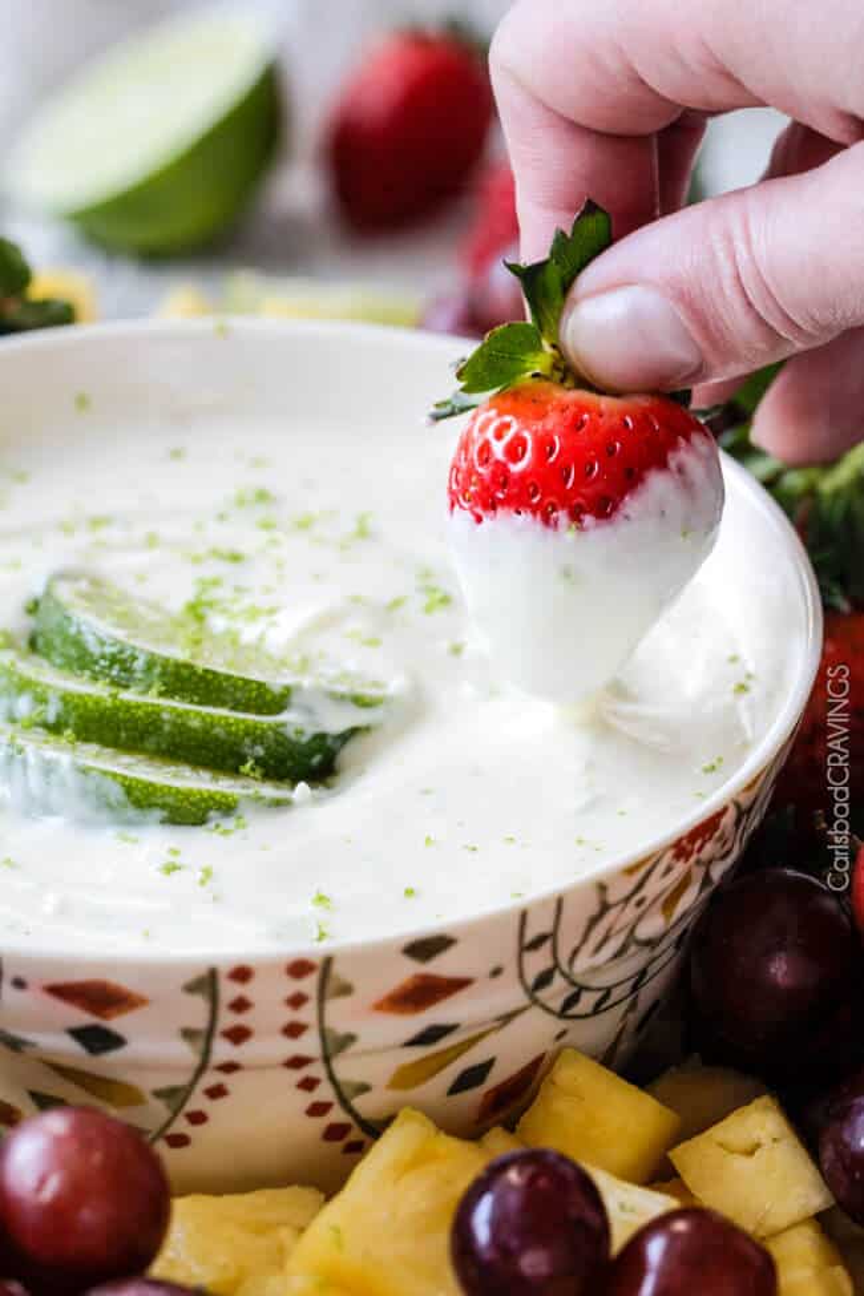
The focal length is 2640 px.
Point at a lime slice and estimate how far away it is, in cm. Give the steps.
Position in the image: (176, 655)
Edges: (37, 610), (380, 703)
Size in the image = √((380 - 37)² + (703 - 610)²) = 355 px
Real size ≈ 4.2 cm
Depth = focal length · real size / size in the image = 2640 · 4.2 / 355 = 31.2 cm
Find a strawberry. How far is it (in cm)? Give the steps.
Position in the image: (569, 493)
Edges: (557, 234), (585, 693)
Size in the image = √((585 - 557)² + (693 - 234)²) = 460 px
Real size ≈ 5.0 cm
Depth = focal length · real size / size in the image = 2640 · 5.0 / 460 = 28.7 cm
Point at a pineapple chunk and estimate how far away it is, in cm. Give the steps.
Position in the image: (754, 1170)
Edges: (690, 1139), (826, 1208)
Size in the image = √((826 - 690)² + (1208 - 1139)²) = 153 px
Real size ≈ 1.6 cm
Depth = focal length · real size / size in the image = 2640 · 1.6 / 153 = 27.6 cm
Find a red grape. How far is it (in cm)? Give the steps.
Position in the image: (775, 976)
Edges: (770, 869), (783, 1074)
Size in the image = √((783 - 770)² + (1074 - 869)²) = 205 px
Real size ≈ 2.3 cm
Depth = focal length · real size / size in the image = 2640 · 2.3 / 205 = 29.6 cm
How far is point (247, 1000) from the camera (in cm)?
26.2
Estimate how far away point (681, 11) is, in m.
0.279
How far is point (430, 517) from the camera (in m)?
0.355
